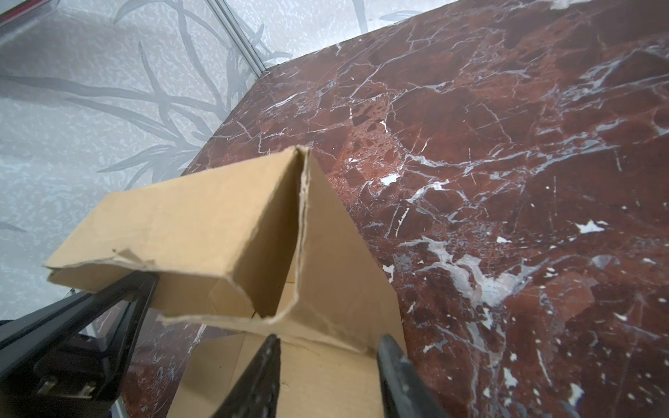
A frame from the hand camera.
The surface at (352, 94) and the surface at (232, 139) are 12 inches apart.
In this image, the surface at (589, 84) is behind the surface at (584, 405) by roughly 4 inches.
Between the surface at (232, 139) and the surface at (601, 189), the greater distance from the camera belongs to the surface at (232, 139).
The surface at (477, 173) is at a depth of 9 inches.
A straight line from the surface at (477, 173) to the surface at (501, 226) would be 2 inches long.
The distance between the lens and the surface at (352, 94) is 16 inches.
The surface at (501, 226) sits 7 inches from the camera.
